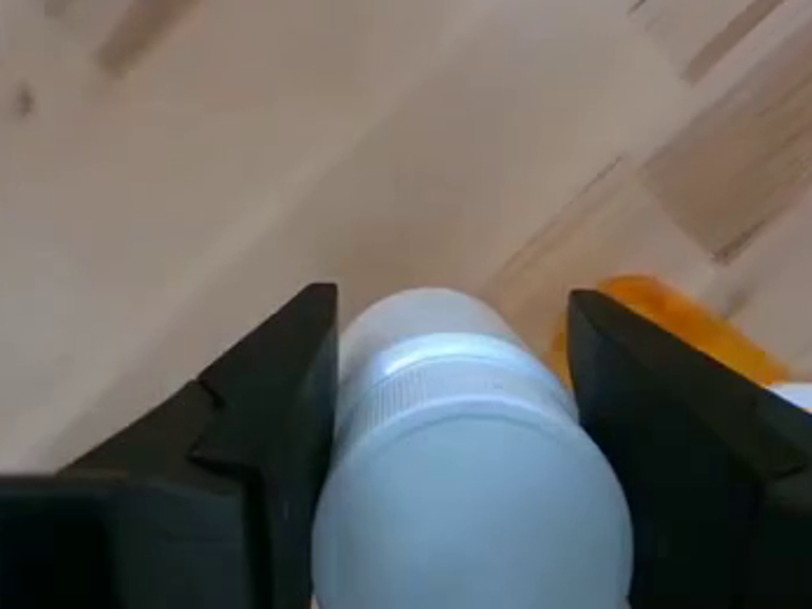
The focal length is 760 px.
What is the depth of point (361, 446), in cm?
8.0
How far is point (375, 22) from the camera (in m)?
0.160
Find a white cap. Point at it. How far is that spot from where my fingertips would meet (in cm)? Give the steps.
Where the fingertips would meet: at (466, 331), depth ≈ 11.0 cm
White cap: at (471, 521), depth ≈ 8.0 cm
Forward = object depth - fingertip depth = 8.0 - 11.0 = -3.0 cm
Right of the fingertips ≈ -0.2 cm
Down from the fingertips ≈ 1.5 cm
Straight-line distance = √(forward² + right² + down²) = √((-3.0)² + (-0.2)² + 1.5²) = 3.4 cm
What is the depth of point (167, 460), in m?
0.059
